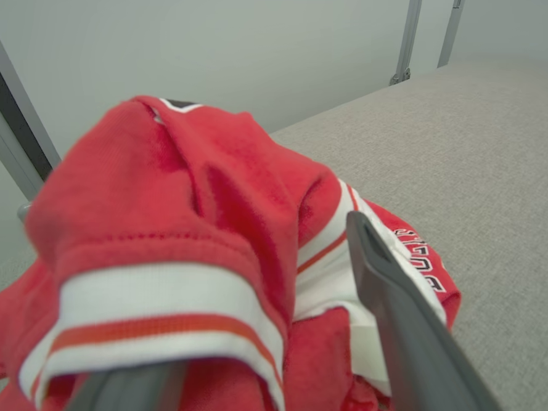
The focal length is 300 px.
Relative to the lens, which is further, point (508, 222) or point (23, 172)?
point (23, 172)

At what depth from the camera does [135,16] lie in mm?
488

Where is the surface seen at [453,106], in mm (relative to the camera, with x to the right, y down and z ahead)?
(259, -144, 416)

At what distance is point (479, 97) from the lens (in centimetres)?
43.5

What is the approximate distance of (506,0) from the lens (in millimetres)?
721

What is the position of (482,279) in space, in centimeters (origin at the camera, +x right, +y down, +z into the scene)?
(14.6, 5.2, 20.1)

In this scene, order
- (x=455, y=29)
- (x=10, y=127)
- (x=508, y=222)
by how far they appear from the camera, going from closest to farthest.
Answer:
1. (x=508, y=222)
2. (x=10, y=127)
3. (x=455, y=29)

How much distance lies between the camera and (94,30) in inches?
18.31

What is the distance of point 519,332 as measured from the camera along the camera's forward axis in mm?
173

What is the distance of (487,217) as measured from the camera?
244mm

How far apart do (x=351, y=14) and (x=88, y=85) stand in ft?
2.160

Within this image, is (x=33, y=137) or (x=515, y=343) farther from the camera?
(x=33, y=137)

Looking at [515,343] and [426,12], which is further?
[426,12]

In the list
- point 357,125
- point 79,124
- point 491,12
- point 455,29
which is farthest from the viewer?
point 455,29

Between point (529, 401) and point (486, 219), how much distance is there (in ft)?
0.458

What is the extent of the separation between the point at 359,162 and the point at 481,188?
0.392 feet

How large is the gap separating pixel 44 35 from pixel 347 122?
1.478 ft

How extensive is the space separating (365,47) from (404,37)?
0.673 ft

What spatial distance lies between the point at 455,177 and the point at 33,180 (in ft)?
2.056

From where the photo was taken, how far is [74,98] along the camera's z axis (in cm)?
49.5

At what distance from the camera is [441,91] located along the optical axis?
473 mm

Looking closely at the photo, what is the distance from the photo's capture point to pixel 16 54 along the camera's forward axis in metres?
0.422

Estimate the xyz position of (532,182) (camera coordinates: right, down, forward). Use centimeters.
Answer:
(25.3, -2.2, 27.5)
